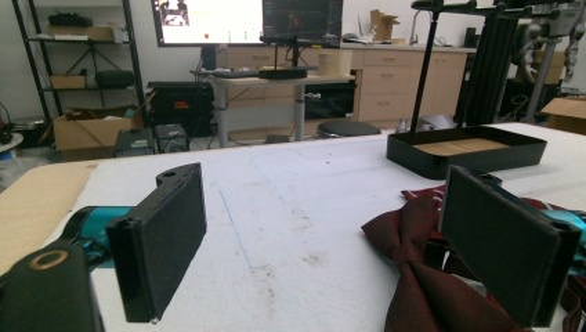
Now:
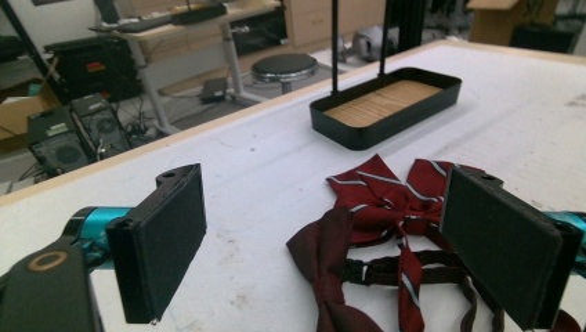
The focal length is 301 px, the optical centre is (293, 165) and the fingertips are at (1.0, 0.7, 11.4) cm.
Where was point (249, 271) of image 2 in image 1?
[322, 241]
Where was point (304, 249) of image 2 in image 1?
[383, 227]
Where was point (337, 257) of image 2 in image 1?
[422, 233]
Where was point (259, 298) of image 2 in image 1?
[331, 262]
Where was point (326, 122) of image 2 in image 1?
[403, 150]
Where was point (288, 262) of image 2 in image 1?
[362, 242]
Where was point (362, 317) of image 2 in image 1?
[450, 277]
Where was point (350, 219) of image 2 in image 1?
[435, 206]
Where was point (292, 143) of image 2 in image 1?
[366, 164]
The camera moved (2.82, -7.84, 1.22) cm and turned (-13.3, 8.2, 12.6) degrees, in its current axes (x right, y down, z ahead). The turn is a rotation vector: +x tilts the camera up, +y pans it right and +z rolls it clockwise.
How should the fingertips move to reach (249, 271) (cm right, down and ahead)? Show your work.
Match in image 1: (322, 241)
Lens distortion: small
With the camera's turn undone = (322, 241) rotated by (13.3, -8.2, -12.6) degrees = (287, 167)
Parallax in y = 167 − 271 = -104 px
Pixels from centre = 167 − 165 = 2 px
Depth = (focal length × move down − pixels from centre × move ahead) / parallax = (301 × (-7.84) − 2 × 1.22) / (-104) = (-2359.84 − 2.44) / (-104) = -2362.28 / (-104) = 22.7 cm
Right of the camera = (x − centre x) × depth / focal length = (249 − 293) × 22.7 / 301 = -3.3 cm
Down from the camera = (y − centre y) × depth / focal length = (271 − 165) × 22.7 / 301 = 8.0 cm
From the fingertips = (right, down, depth) − fingertips = (-3.3, 8.0, 22.7) − (1.0, 0.7, 11.4) = (-4.3, 7.3, 11.3) cm
Would the fingertips close on that exact spot? no
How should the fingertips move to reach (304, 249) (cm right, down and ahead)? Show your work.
Match in image 1: (383, 227)
Lens distortion: small
With the camera's turn undone = (383, 227) rotated by (13.3, -8.2, -12.6) degrees = (340, 140)
Parallax in y = 140 − 249 = -109 px
Pixels from centre = 140 − 165 = -25 px
Depth = (focal length × move down − pixels from centre × move ahead) / parallax = (301 × (-7.84) − (-25) × 1.22) / (-109) = (-2359.84 − (-30.5)) / (-109) = -2329.34 / (-109) = 21.4 cm
Right of the camera = (x − centre x) × depth / focal length = (304 − 293) × 21.4 / 301 = 0.8 cm
Down from the camera = (y − centre y) × depth / focal length = (249 − 165) × 21.4 / 301 = 6.0 cm
From the fingertips = (right, down, depth) − fingertips = (0.8, 6.0, 21.4) − (1.0, 0.7, 11.4) = (-0.2, 5.3, 10.0) cm
Would the fingertips close on that exact spot? no
